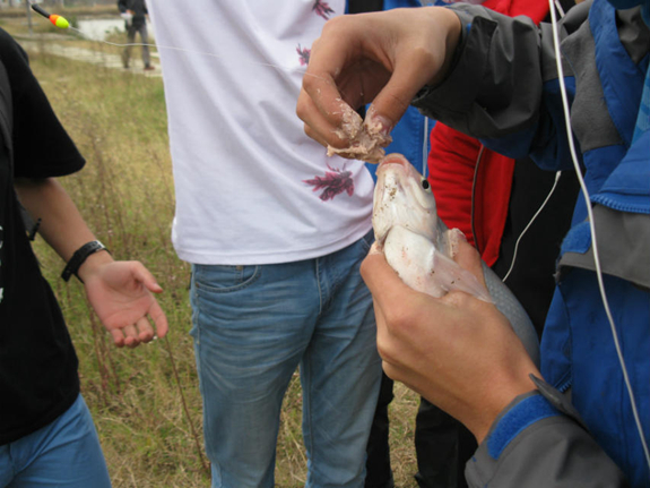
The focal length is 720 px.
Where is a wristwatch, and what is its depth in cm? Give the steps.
Pixel: (80, 258)
Endpoints: (61, 276), (98, 241)
Span in the image = sqrt((98 - 61)^2 + (276 - 241)^2) = 51 px
Real span: about 6.5 cm
Depth = focal length * real span / span in the image = 720 * 6.5 / 51 = 91.8 cm
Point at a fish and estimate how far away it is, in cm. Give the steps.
Pixel: (433, 246)
Endpoints: (377, 171), (537, 364)
Span in the image = sqrt((537 - 377)^2 + (364 - 171)^2) = 251 px
Real span: about 25.0 cm
Depth = focal length * real span / span in the image = 720 * 25.0 / 251 = 71.7 cm
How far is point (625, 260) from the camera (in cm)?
54.2
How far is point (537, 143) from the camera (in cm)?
76.6
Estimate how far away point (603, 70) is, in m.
0.614
